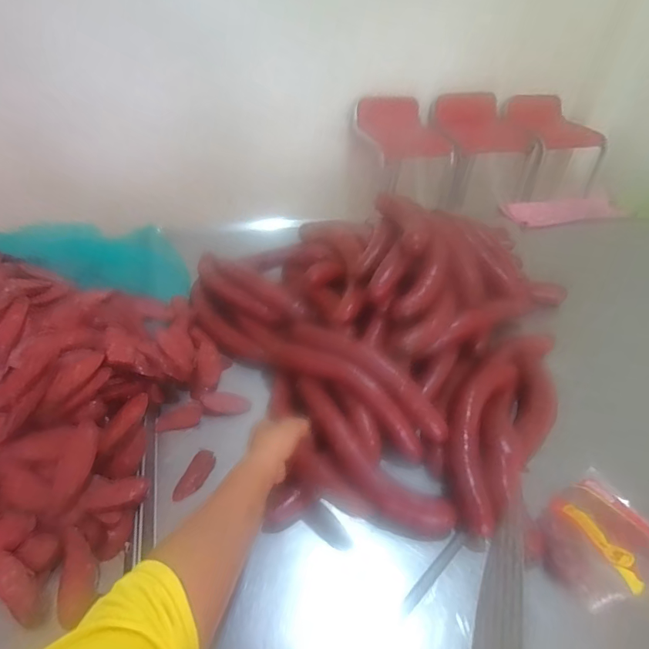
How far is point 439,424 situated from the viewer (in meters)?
0.58

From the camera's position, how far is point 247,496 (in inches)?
15.85

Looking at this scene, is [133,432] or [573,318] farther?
[573,318]

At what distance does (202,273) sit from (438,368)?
1.632ft

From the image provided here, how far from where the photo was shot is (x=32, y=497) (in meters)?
0.46

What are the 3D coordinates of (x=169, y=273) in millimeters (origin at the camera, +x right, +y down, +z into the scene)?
(-368, -119, 1006)

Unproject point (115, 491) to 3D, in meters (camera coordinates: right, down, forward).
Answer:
(-0.256, 0.204, 0.491)

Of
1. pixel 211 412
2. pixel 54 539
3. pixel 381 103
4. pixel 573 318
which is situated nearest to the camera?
pixel 54 539

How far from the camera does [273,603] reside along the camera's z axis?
44.1cm

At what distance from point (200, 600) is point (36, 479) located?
297mm

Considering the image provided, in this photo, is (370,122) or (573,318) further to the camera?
(370,122)

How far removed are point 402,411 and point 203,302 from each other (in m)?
0.45

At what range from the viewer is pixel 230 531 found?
0.36m

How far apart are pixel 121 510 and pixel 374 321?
0.45 m

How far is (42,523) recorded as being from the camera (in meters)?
0.45

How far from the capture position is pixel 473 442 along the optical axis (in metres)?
0.57

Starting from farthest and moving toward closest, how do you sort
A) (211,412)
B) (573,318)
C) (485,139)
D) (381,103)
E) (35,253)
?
(485,139) → (381,103) → (573,318) → (35,253) → (211,412)

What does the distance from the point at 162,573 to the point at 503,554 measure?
249 millimetres

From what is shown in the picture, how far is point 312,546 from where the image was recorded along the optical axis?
0.51 meters

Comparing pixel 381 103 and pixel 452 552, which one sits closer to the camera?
pixel 452 552

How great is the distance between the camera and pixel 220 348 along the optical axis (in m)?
0.75

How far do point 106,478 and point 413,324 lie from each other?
47.5cm

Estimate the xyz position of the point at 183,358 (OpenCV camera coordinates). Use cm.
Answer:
(-23.0, 5.7, 68.1)
